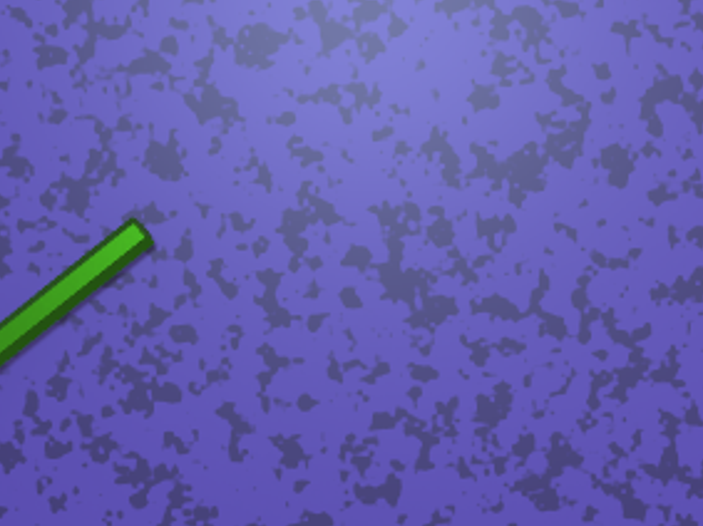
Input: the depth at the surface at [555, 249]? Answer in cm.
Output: 18.6
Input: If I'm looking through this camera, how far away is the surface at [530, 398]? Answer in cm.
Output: 18.6
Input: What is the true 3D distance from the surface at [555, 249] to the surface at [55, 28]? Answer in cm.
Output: 8.5
